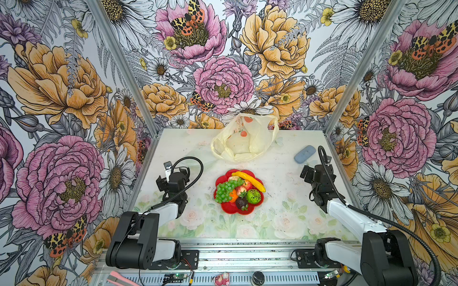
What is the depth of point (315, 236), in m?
0.816
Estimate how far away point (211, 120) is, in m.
1.212
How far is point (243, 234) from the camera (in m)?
0.824
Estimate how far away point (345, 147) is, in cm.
109.2
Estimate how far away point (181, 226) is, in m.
0.849
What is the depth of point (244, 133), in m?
1.234
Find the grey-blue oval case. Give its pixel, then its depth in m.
(303, 155), 1.068 m
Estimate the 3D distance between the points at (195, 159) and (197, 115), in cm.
49.0
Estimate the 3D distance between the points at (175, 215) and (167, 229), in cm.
25.4
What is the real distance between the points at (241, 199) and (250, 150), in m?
0.345
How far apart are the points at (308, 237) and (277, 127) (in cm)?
56.1
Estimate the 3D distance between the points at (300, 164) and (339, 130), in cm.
36.1
